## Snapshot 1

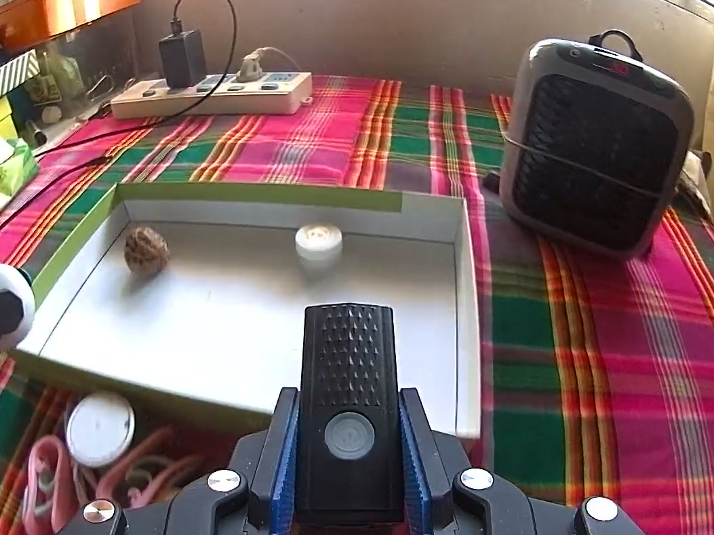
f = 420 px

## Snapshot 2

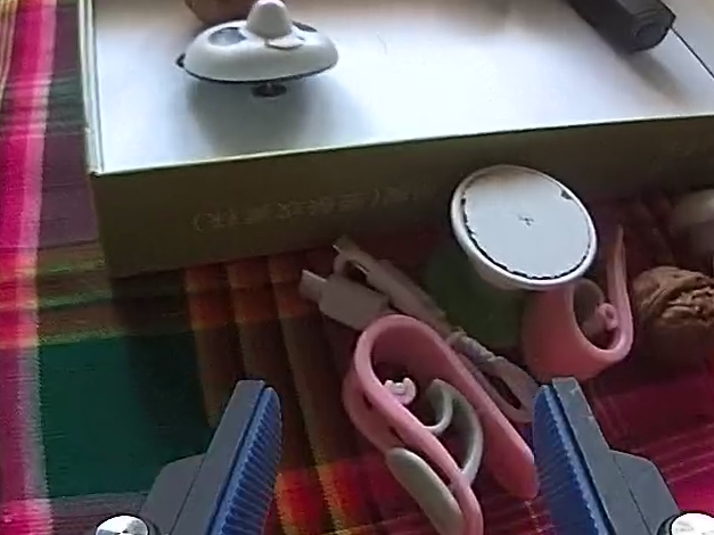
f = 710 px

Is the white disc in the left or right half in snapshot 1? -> Left
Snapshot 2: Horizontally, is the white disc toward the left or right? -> Right
